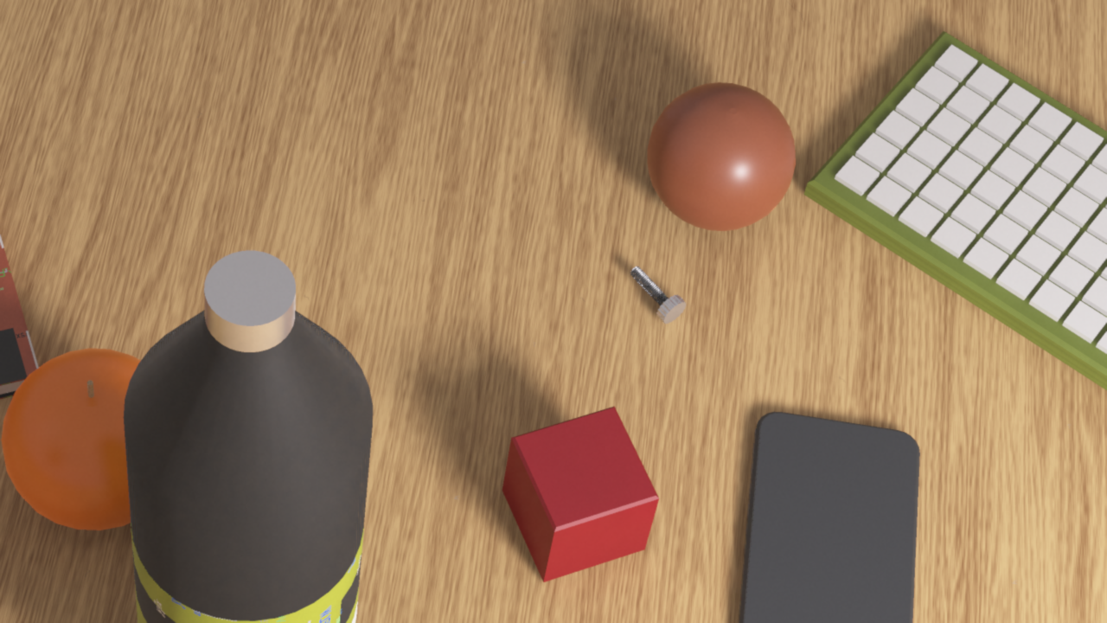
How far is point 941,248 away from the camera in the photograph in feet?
4.097

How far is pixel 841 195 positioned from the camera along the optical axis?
1.261 metres

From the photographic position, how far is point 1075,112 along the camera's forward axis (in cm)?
130.5

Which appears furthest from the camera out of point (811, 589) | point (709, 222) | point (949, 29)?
point (949, 29)

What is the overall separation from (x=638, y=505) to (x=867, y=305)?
195mm

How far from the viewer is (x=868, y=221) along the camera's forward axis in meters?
1.256

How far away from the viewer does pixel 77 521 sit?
1.095 meters

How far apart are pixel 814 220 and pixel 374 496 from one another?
0.889 feet

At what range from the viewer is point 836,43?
133.3cm

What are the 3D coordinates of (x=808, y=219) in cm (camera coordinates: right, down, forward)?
(12.7, -4.6, 126.8)

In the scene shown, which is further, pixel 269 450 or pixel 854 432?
pixel 854 432

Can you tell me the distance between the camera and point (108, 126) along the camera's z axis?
4.116 feet

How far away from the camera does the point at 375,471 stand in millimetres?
1163

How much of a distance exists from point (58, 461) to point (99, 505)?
2.6 cm

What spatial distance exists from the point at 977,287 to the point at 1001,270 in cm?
1.6

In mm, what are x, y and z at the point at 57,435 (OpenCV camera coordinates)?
(-210, 52, 1078)

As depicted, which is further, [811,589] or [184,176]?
[184,176]
